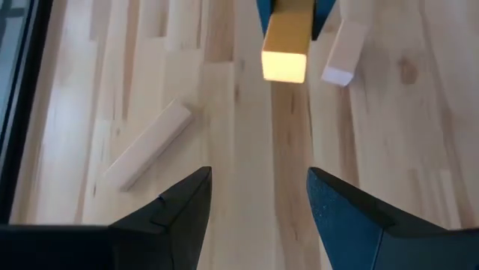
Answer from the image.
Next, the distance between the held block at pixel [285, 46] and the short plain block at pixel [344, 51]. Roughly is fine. Just about 13 centimeters.
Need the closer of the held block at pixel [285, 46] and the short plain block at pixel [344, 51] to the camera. That would be the held block.
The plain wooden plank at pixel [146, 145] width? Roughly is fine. I'd put it at 3 centimeters.
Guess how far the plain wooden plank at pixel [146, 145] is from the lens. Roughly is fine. The plain wooden plank at pixel [146, 145] sits about 28 centimeters away.
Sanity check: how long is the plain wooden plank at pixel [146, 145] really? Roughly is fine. Approximately 14 centimeters.
